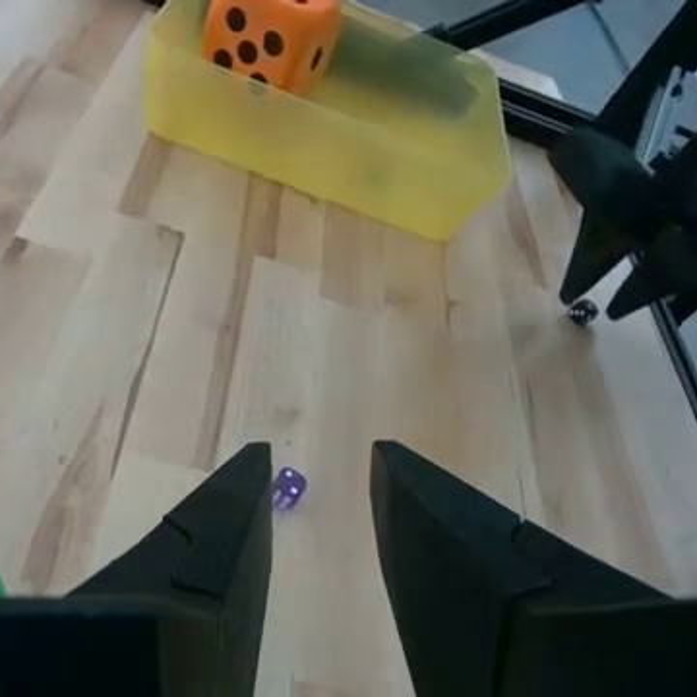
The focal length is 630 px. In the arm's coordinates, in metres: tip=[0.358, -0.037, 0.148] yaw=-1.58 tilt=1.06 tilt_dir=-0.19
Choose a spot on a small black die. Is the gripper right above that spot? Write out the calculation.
Small black die: pixel (583, 310)
Spot straight below the gripper: (164, 676)
Gap right in the picture ≈ 0.275 m
Gap up in the picture ≈ 0.255 m
Picture right, in the arm's axes = (cos(yaw), sin(yaw)) = (cos(-1.58), sin(-1.58)) = (-0.009, -1.000)
Picture up, in the arm's axes = (-sin(yaw), cos(yaw)) = (1.000, -0.009)
Move = gap right * picture right + gap up * picture up = 0.275 * (-0.009, -1.000) + 0.255 * (1.000, -0.009) = (0.253, -0.277) m
Goal = tip + move = (0.358, -0.037) + (0.253, -0.277) = (0.611, -0.314) m
Distance to move = sqrt(0.253^2 + (-0.277)^2) = 0.375 m
Lined up (within 0.02 m)? 0.375 >= 0.02, so no
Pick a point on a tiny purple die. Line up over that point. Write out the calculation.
Tiny purple die: pixel (291, 483)
Spot straight below the gripper: (164, 676)
Gap right in the picture ≈ 0.047 m
Gap up in the picture ≈ 0.081 m
Picture right, in the arm's axes = (cos(yaw), sin(yaw)) = (cos(-1.58), sin(-1.58)) = (-0.009, -1.000)
Picture up, in the arm's axes = (-sin(yaw), cos(yaw)) = (1.000, -0.009)
Move = gap right * picture right + gap up * picture up = 0.047 * (-0.009, -1.000) + 0.081 * (1.000, -0.009) = (0.081, -0.048) m
Goal = tip + move = (0.358, -0.037) + (0.081, -0.048) = (0.439, -0.085) m
Distance to move = sqrt(0.081^2 + (-0.048)^2) = 0.094 m
Lined up already (within 0.02 m)? 0.094 >= 0.02, so no
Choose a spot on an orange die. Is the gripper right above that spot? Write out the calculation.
Orange die: pixel (270, 37)
Spot straight below the gripper: (164, 676)
Gap right in the picture ≈ 0.022 m
Gap up in the picture ≈ 0.405 m
Picture right, in the arm's axes = (cos(yaw), sin(yaw)) = (cos(-1.58), sin(-1.58)) = (-0.009, -1.000)
Picture up, in the arm's axes = (-sin(yaw), cos(yaw)) = (1.000, -0.009)
Move = gap right * picture right + gap up * picture up = 0.022 * (-0.009, -1.000) + 0.405 * (1.000, -0.009) = (0.405, -0.026) m
Goal = tip + move = (0.358, -0.037) + (0.405, -0.026) = (0.763, -0.063) m
Distance to move = sqrt(0.405^2 + (-0.026)^2) = 0.406 m
Lined up (within 0.02 m)? 0.406 >= 0.02, so no
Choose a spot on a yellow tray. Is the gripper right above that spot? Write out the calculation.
Yellow tray: pixel (386, 144)
Spot straight below the gripper: (164, 676)
Gap right in the picture ≈ 0.100 m
Gap up in the picture ≈ 0.305 m
Picture right, in the arm's axes = (cos(yaw), sin(yaw)) = (cos(-1.58), sin(-1.58)) = (-0.009, -1.000)
Picture up, in the arm's axes = (-sin(yaw), cos(yaw)) = (1.000, -0.009)
Move = gap right * picture right + gap up * picture up = 0.100 * (-0.009, -1.000) + 0.305 * (1.000, -0.009) = (0.304, -0.103) m
Goal = tip + move = (0.358, -0.037) + (0.304, -0.103) = (0.662, -0.140) m
Distance to move = sqrt(0.304^2 + (-0.103)^2) = 0.321 m
Lined up (within 0.02 m)? 0.321 >= 0.02, so no
